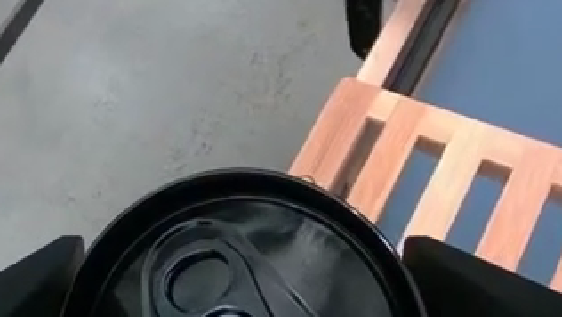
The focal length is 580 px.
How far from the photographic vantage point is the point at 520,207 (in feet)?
0.786

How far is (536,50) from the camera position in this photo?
441 mm

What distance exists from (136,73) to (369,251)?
1.500 m

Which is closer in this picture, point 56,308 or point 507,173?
point 56,308

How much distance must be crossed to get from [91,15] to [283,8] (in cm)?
57.6

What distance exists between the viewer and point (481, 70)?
0.444 meters

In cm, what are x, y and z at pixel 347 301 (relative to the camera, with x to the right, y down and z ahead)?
(1.0, 2.2, 9.1)

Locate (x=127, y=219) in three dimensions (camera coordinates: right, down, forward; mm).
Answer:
(-25, 10, 91)

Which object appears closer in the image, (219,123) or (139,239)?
(139,239)

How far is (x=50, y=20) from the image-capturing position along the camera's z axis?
1.664 metres

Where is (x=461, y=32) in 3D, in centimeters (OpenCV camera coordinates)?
(13.4, -9.5, 46.2)

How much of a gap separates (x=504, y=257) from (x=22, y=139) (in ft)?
4.914

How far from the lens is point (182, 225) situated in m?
0.093

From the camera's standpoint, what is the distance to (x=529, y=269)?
23.1 cm

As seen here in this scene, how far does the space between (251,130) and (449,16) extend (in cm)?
94.0

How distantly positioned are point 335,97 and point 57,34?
1.561m

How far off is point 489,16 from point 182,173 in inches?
39.23

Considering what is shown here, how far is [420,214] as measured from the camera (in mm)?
244

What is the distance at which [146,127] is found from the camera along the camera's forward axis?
144.2 centimetres

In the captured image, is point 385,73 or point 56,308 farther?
point 385,73

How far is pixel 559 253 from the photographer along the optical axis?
23.2 centimetres

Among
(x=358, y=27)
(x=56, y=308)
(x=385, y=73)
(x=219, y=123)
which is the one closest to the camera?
(x=56, y=308)

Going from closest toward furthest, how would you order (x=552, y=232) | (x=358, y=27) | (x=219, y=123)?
(x=552, y=232) < (x=358, y=27) < (x=219, y=123)
